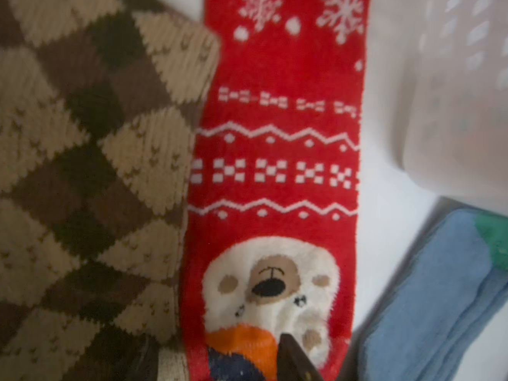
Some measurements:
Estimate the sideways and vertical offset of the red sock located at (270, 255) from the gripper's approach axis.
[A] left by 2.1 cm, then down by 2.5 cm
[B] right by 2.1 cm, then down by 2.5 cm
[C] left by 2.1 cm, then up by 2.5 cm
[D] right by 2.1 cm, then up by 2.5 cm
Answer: [D] right by 2.1 cm, then up by 2.5 cm
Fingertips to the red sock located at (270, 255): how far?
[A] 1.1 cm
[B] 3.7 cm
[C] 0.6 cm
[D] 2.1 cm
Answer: [B] 3.7 cm
